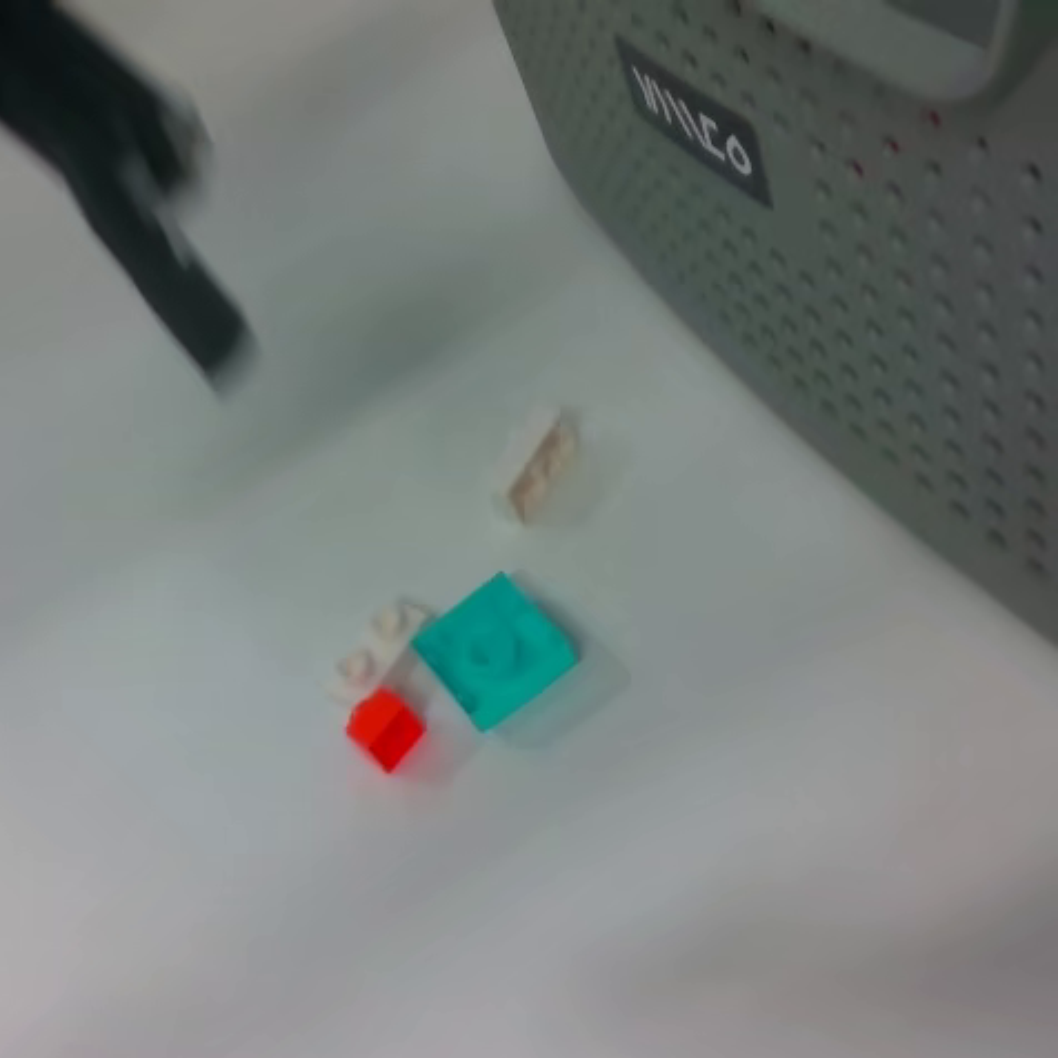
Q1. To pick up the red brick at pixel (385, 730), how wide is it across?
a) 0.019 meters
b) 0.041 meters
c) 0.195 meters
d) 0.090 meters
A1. a

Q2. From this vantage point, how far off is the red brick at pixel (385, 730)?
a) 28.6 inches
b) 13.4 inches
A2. b

